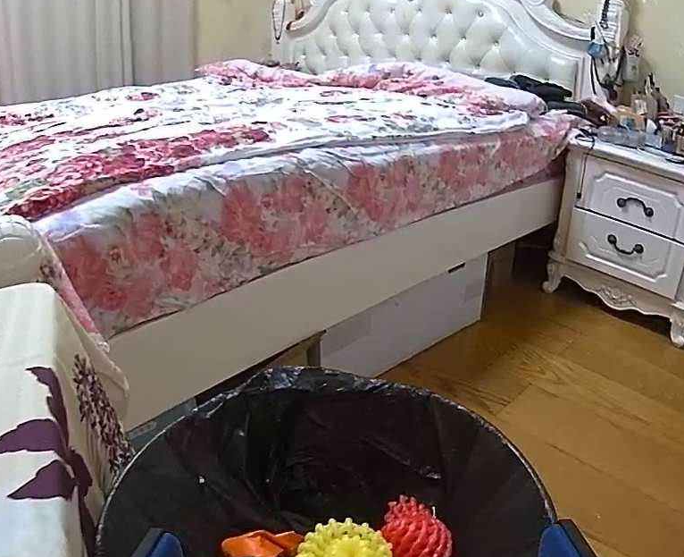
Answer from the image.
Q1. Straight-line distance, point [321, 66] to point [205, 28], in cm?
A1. ~100.6 centimeters

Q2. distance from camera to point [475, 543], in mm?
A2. ~310 millimeters

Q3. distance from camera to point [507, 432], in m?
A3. ~1.180 meters

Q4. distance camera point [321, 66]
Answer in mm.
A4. ~2756 millimeters

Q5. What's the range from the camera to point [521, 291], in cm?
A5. ~184.7 centimeters

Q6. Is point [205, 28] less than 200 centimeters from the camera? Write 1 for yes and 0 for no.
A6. 0

